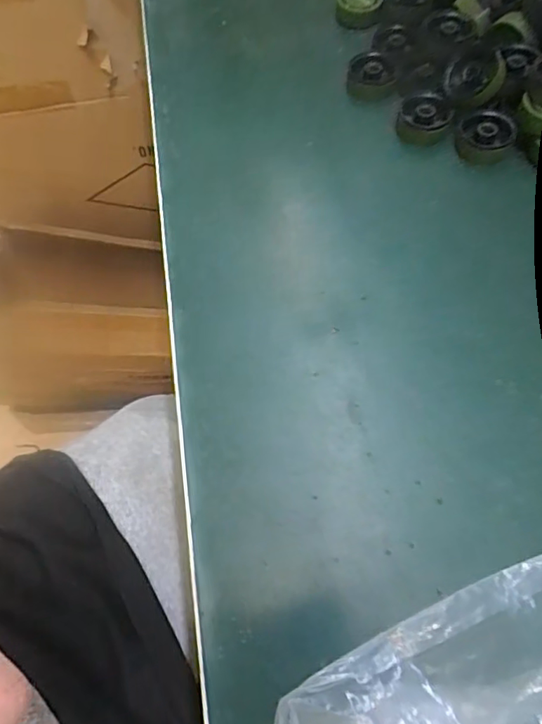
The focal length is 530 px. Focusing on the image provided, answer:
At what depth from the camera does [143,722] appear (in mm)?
318

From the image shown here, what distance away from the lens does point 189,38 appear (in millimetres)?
311

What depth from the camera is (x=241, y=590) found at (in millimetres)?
171

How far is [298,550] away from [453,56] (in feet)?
0.80

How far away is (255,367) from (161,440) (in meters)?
0.22

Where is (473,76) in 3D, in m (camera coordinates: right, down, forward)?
(0.096, -0.135, 0.252)

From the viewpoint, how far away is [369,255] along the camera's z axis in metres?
0.23

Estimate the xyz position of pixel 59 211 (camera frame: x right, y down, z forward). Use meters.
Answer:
(-0.365, -0.259, 0.920)

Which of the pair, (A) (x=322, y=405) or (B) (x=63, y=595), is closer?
(A) (x=322, y=405)

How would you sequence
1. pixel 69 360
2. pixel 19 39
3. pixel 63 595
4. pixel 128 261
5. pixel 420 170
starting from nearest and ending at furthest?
1. pixel 420 170
2. pixel 63 595
3. pixel 19 39
4. pixel 69 360
5. pixel 128 261

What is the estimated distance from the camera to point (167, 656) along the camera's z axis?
1.100ft

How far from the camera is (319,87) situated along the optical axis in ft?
0.92

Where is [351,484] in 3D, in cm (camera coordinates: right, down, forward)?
(2.8, 4.2, 18.5)

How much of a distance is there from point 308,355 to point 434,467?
2.46 inches

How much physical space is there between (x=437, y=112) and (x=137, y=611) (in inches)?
13.29

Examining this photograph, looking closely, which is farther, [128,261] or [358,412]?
[128,261]

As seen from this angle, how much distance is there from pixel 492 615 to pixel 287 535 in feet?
0.27

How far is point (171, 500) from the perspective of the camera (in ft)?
1.26

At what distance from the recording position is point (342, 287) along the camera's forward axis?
0.737ft

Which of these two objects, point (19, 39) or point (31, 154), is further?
point (31, 154)

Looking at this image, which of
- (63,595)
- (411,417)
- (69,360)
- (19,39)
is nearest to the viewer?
(411,417)

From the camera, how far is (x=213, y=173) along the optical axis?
0.26 m

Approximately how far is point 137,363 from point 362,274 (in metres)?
0.63
